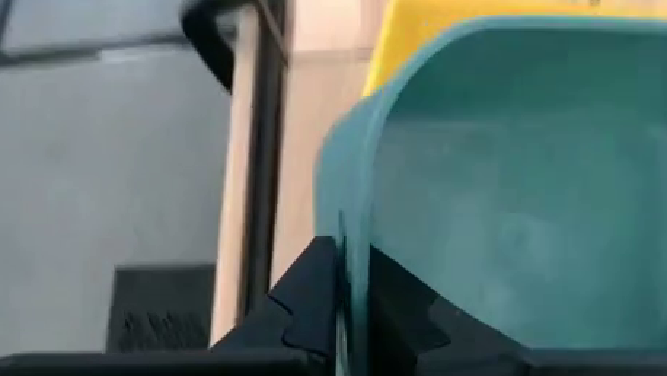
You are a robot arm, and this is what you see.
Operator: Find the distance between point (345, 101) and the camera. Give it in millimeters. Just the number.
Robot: 344
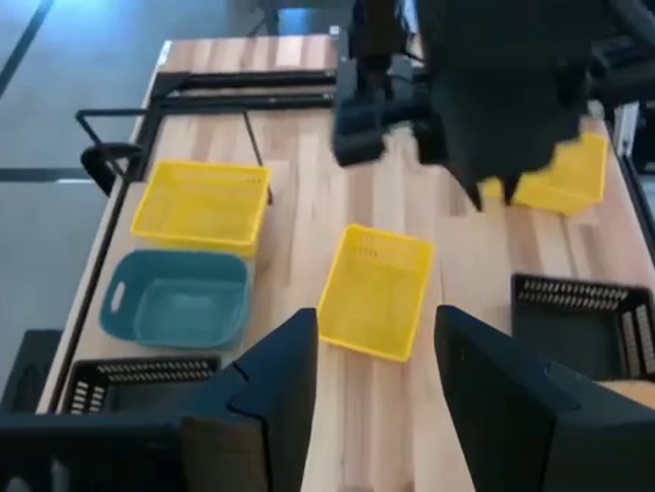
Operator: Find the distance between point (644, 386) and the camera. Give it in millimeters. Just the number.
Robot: 447
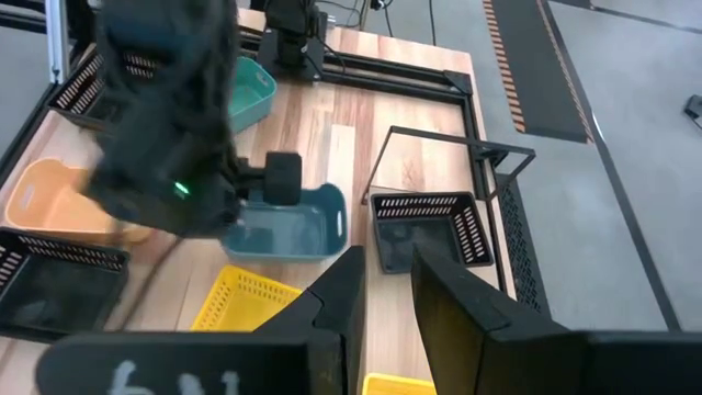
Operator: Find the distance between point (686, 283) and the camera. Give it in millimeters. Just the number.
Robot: 1741
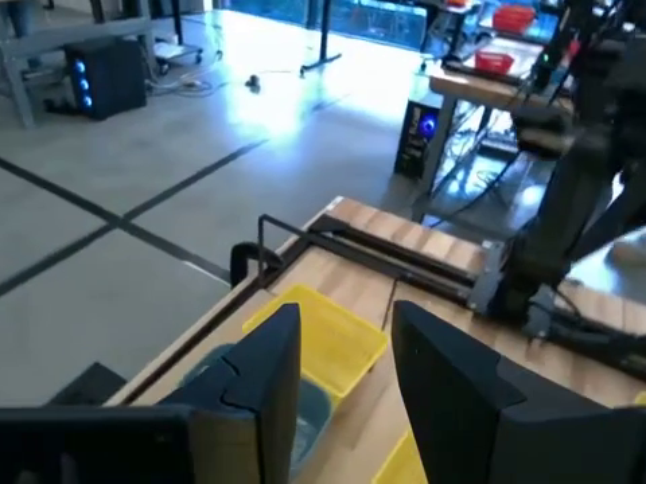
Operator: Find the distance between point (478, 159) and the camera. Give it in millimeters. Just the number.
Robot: 3120
